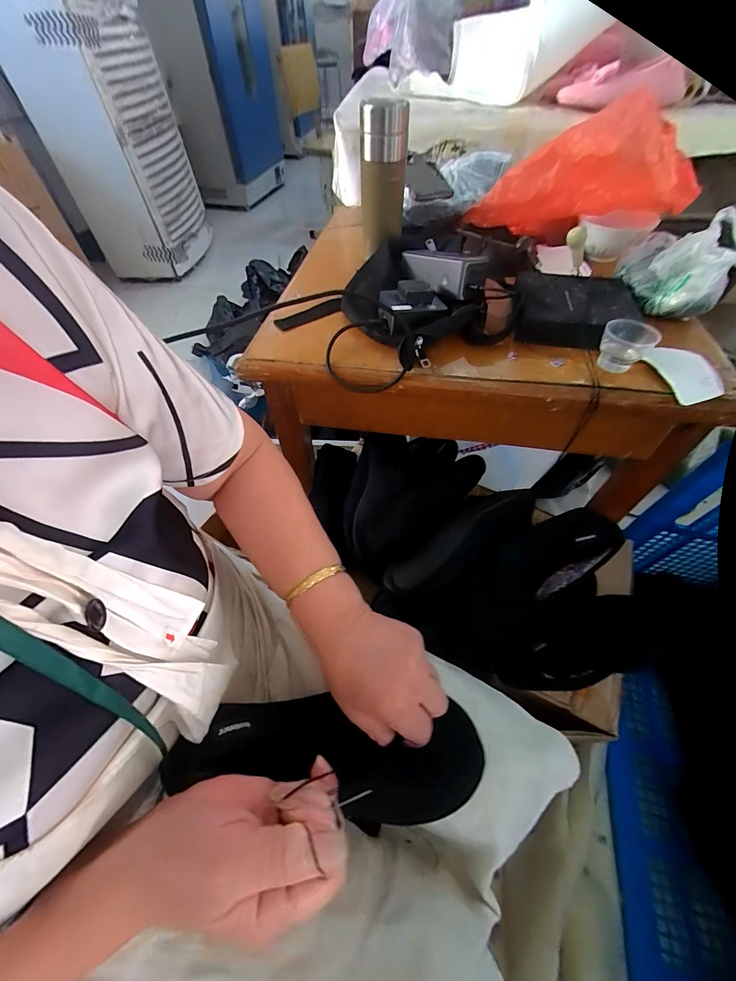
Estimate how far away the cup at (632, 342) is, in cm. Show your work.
Endpoints: (599, 344), (659, 343)
Actual size ≈ 7.1 cm
Size in pixels = sqrt((659 - 599)^2 + (344 - 343)^2) = 60 px
Focal length ≈ 350 px
Depth = focal length * actual size / size in pixels = 350 * 7.1 / 60 = 41.4 cm
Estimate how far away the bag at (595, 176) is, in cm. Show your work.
Endpoints: (463, 222), (659, 105)
Actual size ≈ 35.2 cm
Size in pixels = sqrt((659 - 463)^2 + (222 - 105)^2) = 228 px
Depth = focal length * actual size / size in pixels = 350 * 35.2 / 228 = 54.0 cm
